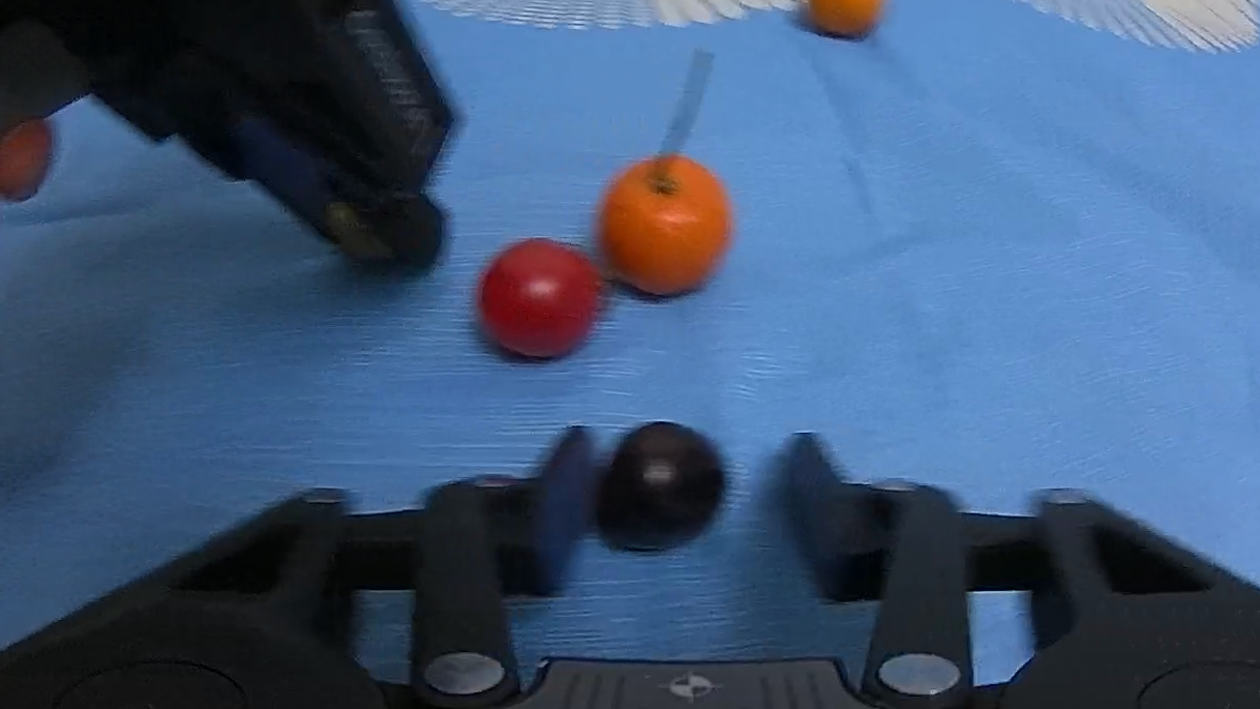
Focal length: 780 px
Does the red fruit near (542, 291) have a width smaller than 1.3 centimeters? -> no
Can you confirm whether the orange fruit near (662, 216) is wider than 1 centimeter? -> yes
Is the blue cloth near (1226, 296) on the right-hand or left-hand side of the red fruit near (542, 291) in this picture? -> right
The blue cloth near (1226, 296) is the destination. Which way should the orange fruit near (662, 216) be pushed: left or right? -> right
